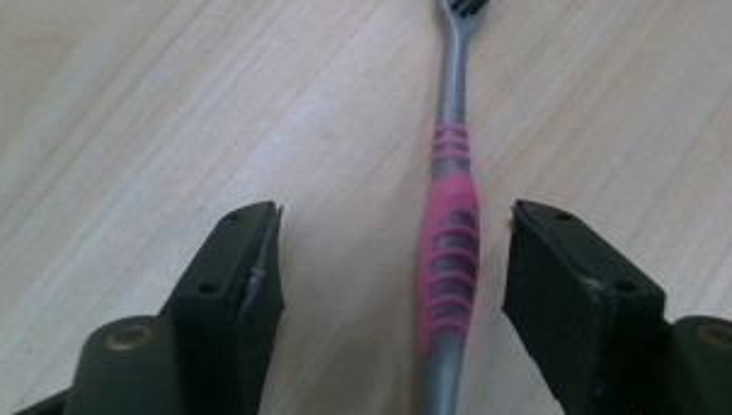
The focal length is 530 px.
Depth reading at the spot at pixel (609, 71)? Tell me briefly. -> It's roughly 138mm from the lens.
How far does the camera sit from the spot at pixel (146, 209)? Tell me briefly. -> The depth is 117mm.
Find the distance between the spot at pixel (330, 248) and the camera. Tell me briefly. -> Somewhere near 121mm.
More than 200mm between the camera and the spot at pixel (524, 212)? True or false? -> False
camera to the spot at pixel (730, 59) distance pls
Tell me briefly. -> I'd say 144mm.
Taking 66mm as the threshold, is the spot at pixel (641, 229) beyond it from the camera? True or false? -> True
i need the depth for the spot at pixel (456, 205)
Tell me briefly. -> I'd estimate 120mm.
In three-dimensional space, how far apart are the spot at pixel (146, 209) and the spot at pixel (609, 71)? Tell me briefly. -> About 120mm.
